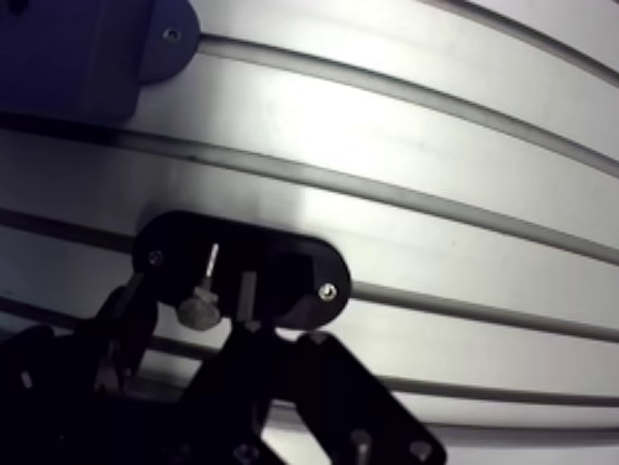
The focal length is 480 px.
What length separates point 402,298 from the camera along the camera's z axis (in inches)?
9.58

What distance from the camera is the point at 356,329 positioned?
0.239 meters

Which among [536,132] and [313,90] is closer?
[313,90]

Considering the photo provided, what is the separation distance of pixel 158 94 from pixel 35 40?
0.078 meters

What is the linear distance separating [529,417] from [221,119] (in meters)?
0.259

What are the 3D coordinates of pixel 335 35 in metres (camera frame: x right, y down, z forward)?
(0.013, -0.090, 0.203)

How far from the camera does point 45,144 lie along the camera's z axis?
0.201 meters

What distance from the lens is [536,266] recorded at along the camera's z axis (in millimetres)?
242

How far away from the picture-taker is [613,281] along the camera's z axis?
0.825 ft

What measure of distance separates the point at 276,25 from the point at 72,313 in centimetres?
17.5

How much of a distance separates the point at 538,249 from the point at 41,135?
0.869 ft

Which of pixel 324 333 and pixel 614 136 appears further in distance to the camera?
pixel 614 136

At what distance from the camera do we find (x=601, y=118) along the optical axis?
224 millimetres

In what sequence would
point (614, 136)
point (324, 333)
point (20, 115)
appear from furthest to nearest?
point (614, 136), point (20, 115), point (324, 333)

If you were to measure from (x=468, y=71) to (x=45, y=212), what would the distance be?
21.9cm

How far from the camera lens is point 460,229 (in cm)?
23.2

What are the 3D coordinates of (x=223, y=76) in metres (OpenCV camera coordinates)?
(-0.038, -0.071, 0.203)

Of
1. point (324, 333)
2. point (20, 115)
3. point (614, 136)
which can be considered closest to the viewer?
point (324, 333)

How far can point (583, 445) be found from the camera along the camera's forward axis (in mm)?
270

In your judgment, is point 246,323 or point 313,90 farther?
point 313,90

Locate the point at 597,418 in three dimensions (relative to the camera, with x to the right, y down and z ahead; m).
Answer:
(0.213, 0.133, 0.280)

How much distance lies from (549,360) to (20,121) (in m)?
0.327

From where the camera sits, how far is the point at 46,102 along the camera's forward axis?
132 mm
